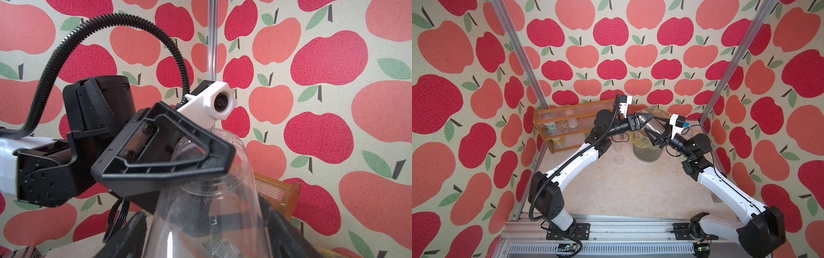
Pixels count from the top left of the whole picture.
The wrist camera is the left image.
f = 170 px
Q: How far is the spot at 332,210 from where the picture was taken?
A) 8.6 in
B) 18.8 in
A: B)
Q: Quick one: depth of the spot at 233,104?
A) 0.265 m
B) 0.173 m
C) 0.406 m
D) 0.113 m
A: B)
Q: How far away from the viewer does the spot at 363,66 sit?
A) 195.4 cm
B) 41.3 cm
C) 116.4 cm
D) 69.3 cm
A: B)
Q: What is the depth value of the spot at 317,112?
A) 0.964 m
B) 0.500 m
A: B)
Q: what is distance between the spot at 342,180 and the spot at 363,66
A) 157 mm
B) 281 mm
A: B)
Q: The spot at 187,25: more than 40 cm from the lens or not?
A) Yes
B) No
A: A)
